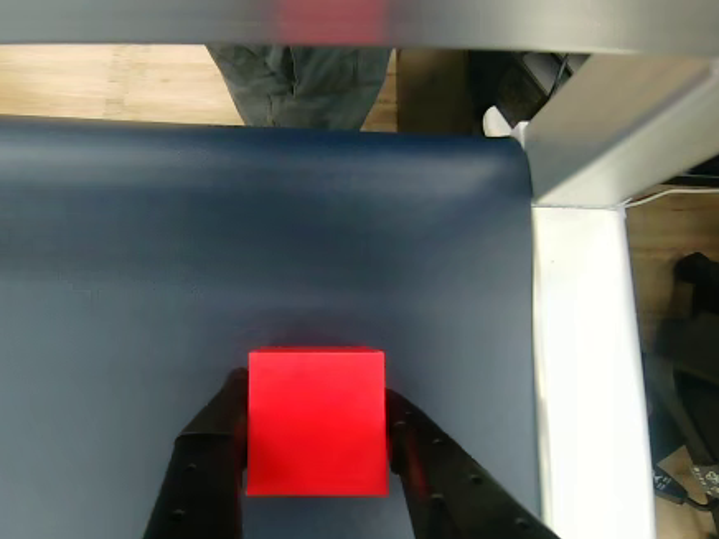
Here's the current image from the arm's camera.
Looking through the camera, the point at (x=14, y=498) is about 7.1 in away.
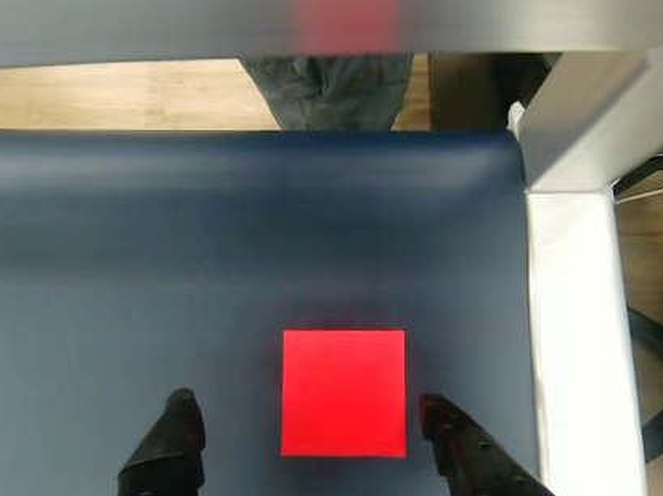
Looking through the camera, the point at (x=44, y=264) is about 8.3 in away.
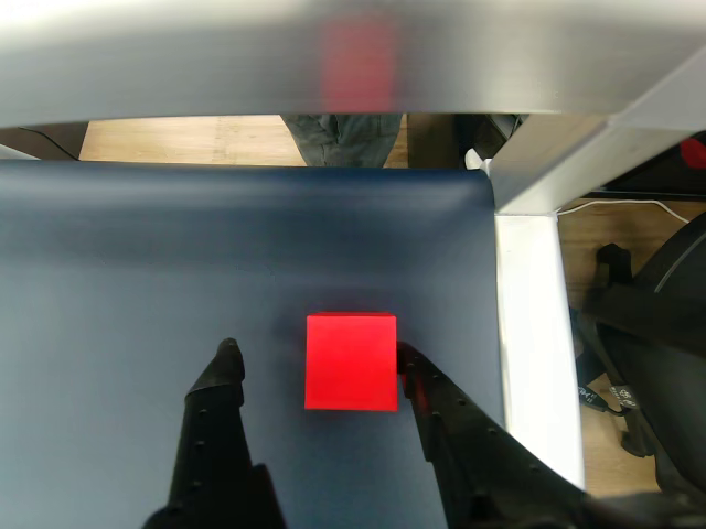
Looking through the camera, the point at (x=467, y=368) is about 7.6 in away.
